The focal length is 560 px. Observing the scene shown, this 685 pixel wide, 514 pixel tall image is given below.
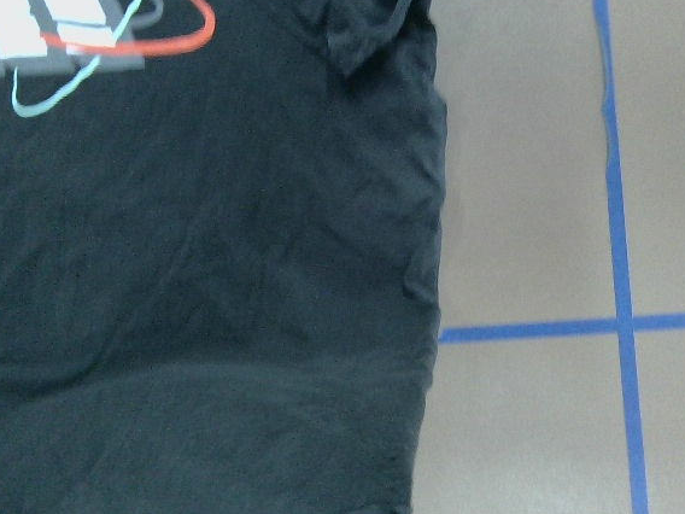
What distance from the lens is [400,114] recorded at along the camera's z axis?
0.379 metres

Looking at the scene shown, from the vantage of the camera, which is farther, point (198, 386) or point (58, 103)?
point (58, 103)

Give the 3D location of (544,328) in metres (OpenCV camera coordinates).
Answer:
(0.134, 0.048, 0.367)

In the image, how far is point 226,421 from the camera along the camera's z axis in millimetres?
368

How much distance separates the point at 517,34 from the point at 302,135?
6.41 inches

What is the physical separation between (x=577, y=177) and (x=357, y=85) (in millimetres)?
161

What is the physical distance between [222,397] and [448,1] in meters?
0.310

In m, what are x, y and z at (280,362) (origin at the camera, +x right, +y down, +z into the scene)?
(-0.042, 0.071, 0.378)

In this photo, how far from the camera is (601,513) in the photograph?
35.9 cm

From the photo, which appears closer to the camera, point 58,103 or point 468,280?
point 468,280

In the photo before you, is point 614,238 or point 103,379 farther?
point 103,379

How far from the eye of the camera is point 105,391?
386 millimetres

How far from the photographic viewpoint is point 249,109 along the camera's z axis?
0.394 m

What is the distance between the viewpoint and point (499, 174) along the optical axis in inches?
14.75

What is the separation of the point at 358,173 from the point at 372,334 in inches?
4.35

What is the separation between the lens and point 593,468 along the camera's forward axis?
0.361 m

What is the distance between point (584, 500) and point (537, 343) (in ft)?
0.347

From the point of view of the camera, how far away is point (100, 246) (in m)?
0.402

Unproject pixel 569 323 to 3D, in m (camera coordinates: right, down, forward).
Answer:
(0.150, 0.044, 0.365)

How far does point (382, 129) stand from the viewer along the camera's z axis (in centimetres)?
38.1

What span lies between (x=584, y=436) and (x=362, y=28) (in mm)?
312
